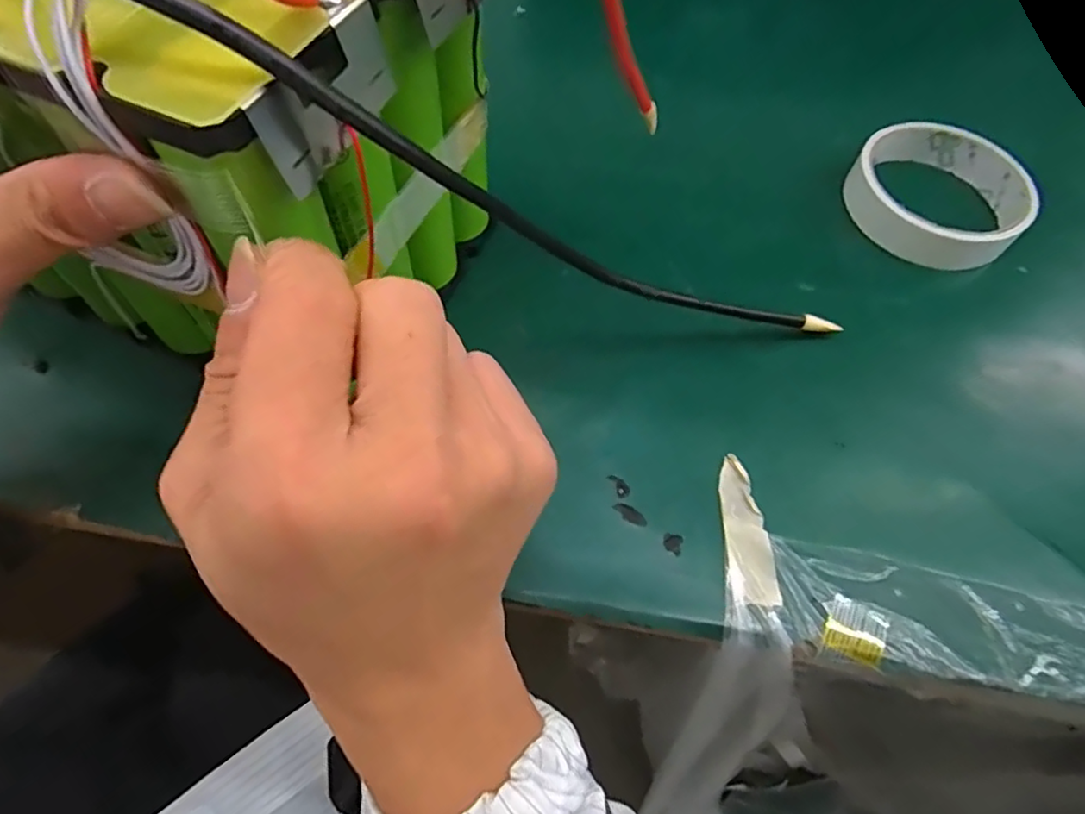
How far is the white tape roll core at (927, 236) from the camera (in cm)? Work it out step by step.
Opposite edges: (842, 195), (1040, 197)
Physical span ≈ 10.4 cm
Span in the image = √((1040 - 842)² + (197 - 195)²) = 198 px
Focal length ≈ 610 px
Depth = focal length · physical span / span in the image = 610 · 10.4 / 198 = 32.0 cm
